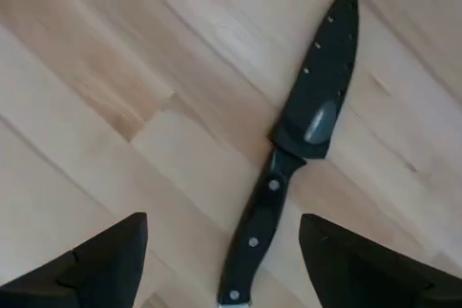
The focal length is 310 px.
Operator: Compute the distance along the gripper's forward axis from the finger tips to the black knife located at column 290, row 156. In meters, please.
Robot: Close to 0.086 meters.
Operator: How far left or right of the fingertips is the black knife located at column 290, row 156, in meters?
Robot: Roughly 0.046 meters to the right.
